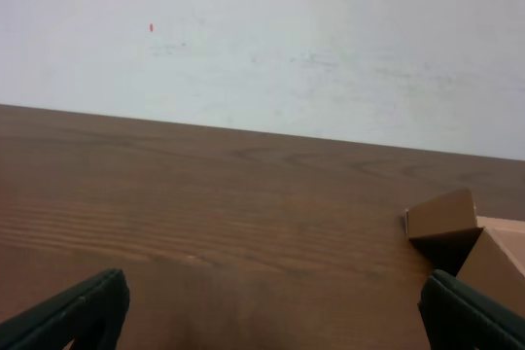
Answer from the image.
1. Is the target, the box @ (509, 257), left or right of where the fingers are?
right
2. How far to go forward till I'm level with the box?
approx. 0.103m
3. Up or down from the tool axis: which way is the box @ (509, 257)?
down
